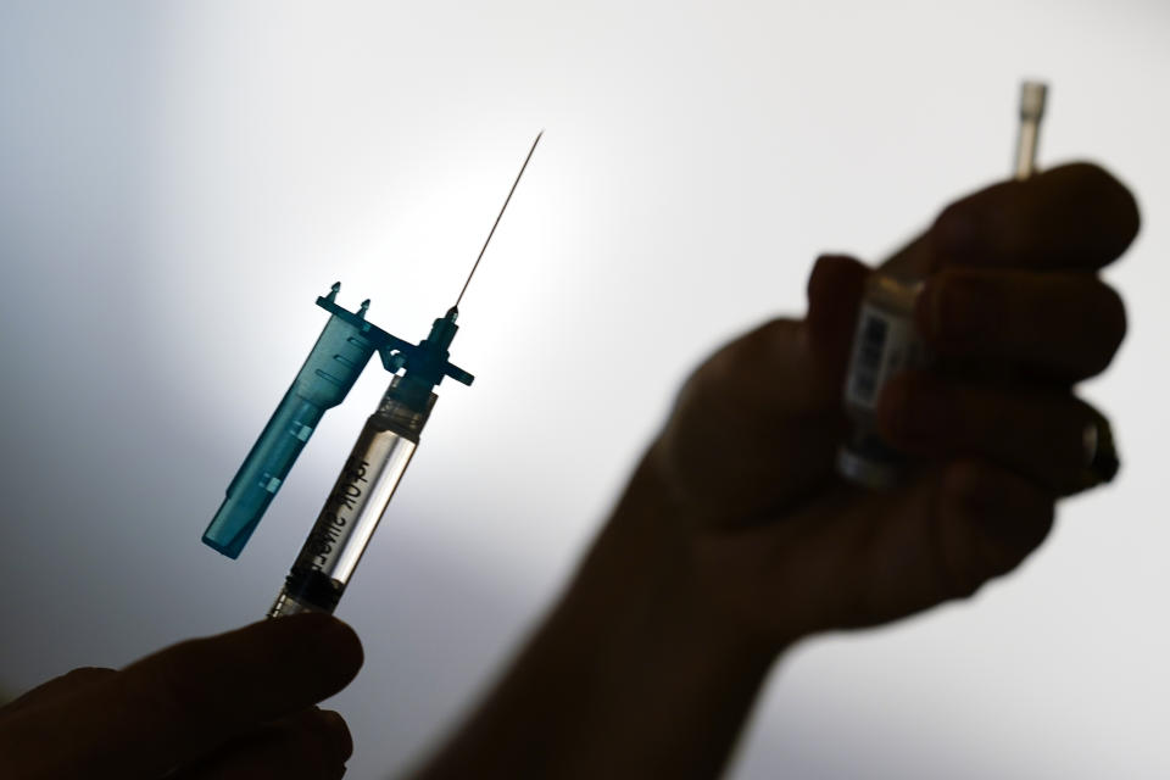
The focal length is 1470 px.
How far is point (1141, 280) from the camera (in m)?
0.303
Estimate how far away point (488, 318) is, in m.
0.349
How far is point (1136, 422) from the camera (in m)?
0.304
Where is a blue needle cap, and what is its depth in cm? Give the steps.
Pixel: (306, 414)
Endpoints: (209, 544), (372, 324)
Size in the image = √((372 - 209)² + (544 - 324)²) = 274 px
Actual size ≈ 4.8 cm
Distance from the camera = focal length × actual size / size in the image = 1470 × 4.8 / 274 = 25.8 cm
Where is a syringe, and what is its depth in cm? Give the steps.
Pixel: (374, 463)
Endpoints: (294, 613), (539, 134)
Size in the image = √((539 - 294)² + (613 - 134)²) = 538 px
Actual size ≈ 9.3 cm
Distance from the camera = focal length × actual size / size in the image = 1470 × 9.3 / 538 = 25.4 cm
